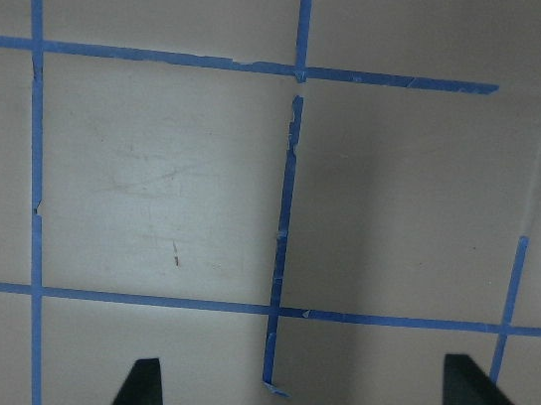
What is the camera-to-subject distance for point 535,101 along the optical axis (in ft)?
1.425

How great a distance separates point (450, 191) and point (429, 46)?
0.452 ft

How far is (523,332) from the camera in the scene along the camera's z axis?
1.590 feet

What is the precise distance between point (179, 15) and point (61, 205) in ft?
0.695

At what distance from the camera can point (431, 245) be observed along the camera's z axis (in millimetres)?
462

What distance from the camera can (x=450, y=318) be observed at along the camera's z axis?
1.571 feet

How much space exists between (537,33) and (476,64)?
0.197 ft

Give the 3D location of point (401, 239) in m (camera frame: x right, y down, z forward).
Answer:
(0.129, 0.037, 0.459)

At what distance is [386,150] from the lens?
17.33 inches

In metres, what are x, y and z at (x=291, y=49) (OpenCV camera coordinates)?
(0.019, -0.139, 0.418)

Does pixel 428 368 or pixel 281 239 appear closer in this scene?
pixel 281 239

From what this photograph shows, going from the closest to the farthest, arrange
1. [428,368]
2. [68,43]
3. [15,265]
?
[68,43] → [15,265] → [428,368]

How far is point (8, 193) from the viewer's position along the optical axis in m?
0.439

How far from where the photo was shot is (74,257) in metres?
0.454

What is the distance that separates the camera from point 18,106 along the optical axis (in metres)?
0.422

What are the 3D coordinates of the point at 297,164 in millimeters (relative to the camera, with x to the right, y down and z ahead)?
(26, -37, 441)

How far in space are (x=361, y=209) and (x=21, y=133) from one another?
0.331 meters

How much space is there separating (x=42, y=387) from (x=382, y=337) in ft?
1.186

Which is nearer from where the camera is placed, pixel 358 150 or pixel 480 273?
pixel 358 150

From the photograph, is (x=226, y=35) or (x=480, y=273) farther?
(x=480, y=273)

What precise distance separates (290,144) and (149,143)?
13.3 cm

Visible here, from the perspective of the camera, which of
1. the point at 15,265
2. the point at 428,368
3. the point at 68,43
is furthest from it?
the point at 428,368

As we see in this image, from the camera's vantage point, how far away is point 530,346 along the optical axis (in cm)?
48.9
